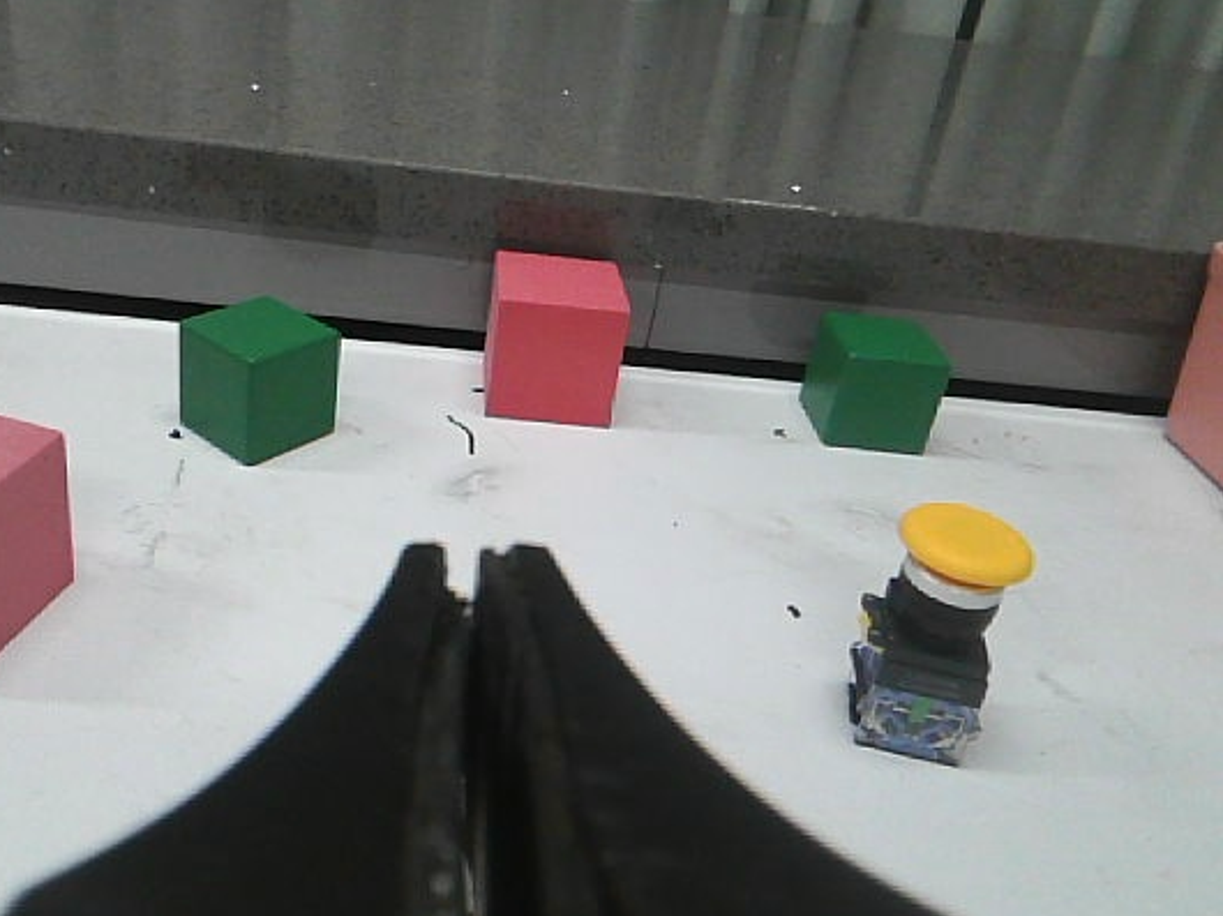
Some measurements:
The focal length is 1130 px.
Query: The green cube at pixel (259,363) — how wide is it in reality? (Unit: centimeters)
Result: Around 6.3 cm across.
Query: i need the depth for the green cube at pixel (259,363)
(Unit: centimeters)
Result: It's 44.5 cm away.
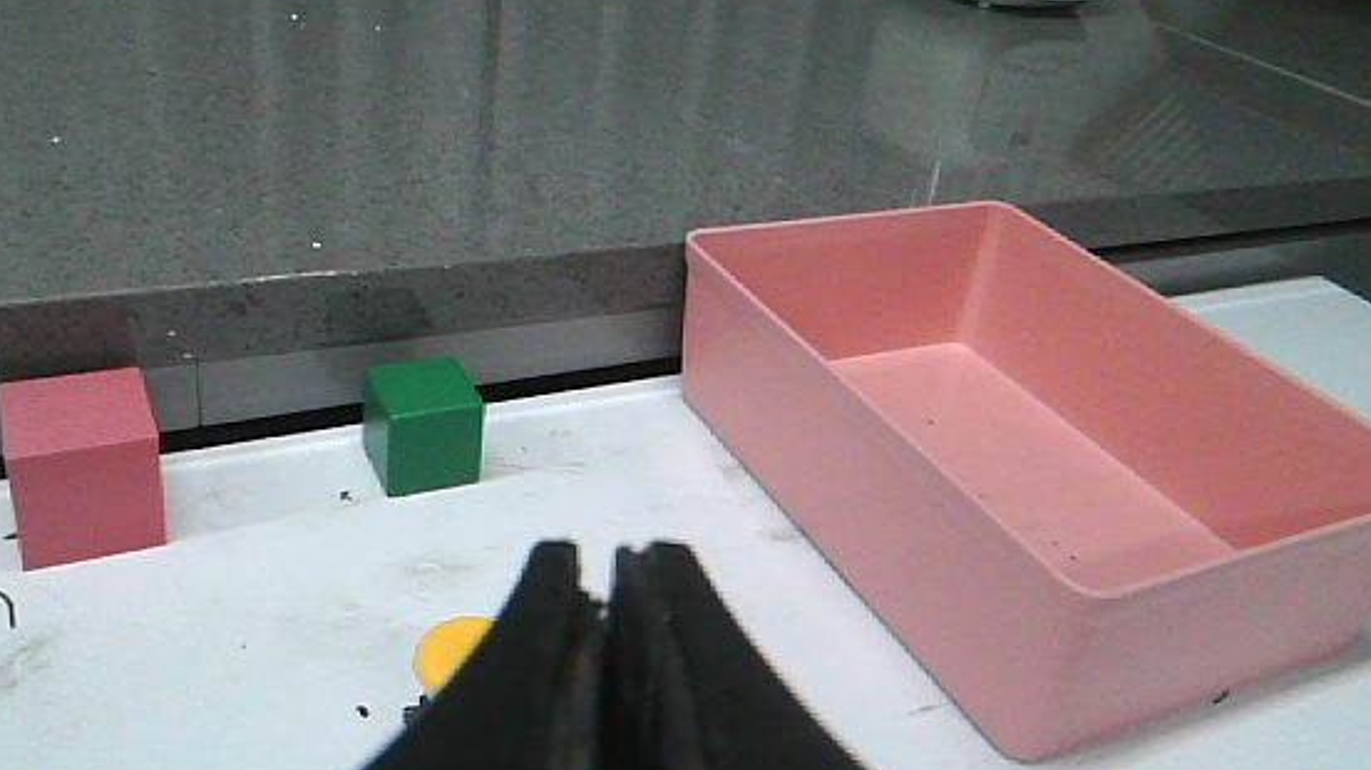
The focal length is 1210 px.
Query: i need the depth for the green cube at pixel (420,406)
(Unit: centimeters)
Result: It's 58.9 cm away.
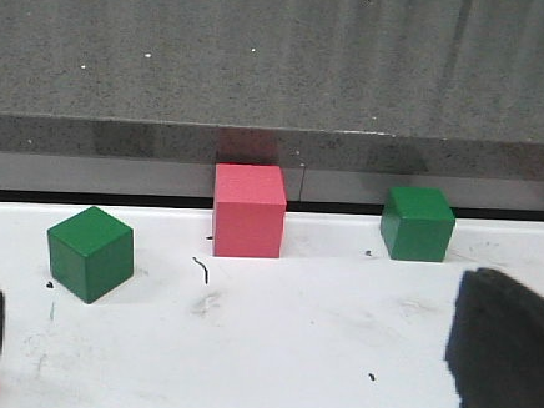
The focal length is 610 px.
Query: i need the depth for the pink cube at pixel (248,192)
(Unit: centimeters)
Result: It's 52.2 cm away.
